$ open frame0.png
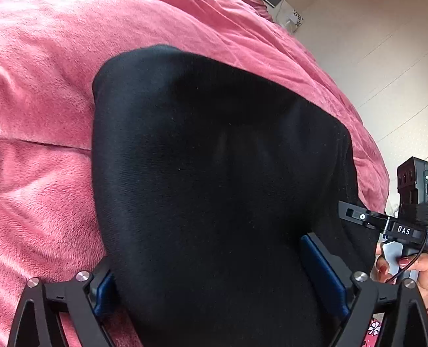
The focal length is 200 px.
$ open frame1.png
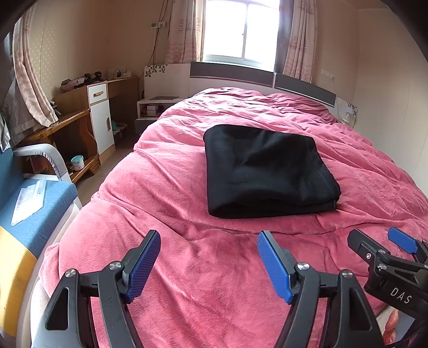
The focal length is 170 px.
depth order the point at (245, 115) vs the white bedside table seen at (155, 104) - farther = white bedside table seen at (155, 104)
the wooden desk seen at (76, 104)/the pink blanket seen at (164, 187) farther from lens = wooden desk
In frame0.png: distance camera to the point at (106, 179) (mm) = 74
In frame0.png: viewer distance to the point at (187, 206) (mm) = 84
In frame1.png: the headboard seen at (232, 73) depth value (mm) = 1620
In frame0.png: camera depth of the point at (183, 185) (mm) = 87
